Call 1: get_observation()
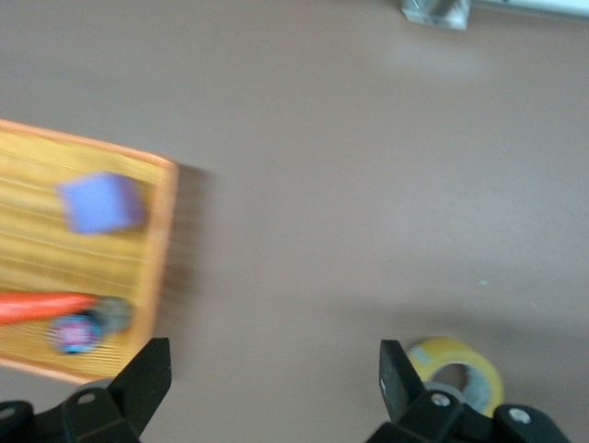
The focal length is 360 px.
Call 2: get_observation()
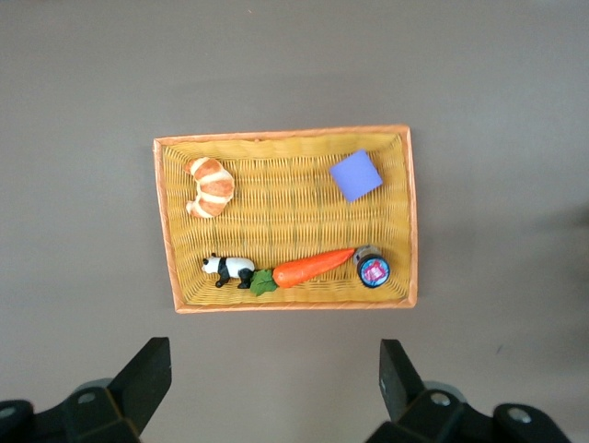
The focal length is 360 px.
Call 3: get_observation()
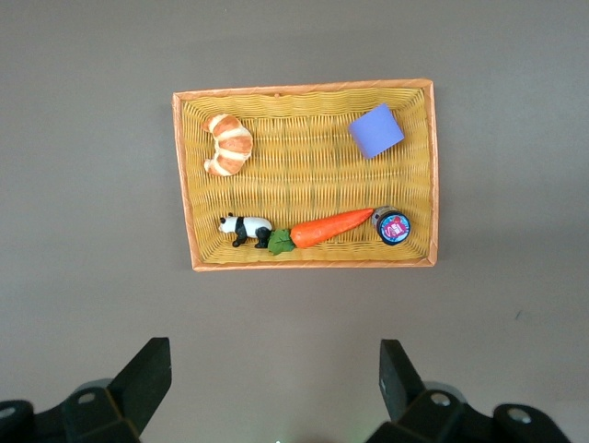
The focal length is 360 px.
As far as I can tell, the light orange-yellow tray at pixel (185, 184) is 571 mm from the camera.
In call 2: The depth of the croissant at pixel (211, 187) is 567 mm.
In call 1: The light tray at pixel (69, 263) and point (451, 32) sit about 596 mm from each other.
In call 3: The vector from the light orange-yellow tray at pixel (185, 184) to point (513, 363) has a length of 659 mm.
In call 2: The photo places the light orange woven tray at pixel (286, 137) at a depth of 548 mm.
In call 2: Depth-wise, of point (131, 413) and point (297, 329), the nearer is point (131, 413).
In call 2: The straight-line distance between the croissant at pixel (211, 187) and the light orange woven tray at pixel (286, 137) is 142 mm.
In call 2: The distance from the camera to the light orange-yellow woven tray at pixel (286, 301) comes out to 593 mm.
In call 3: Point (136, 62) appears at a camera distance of 603 mm.
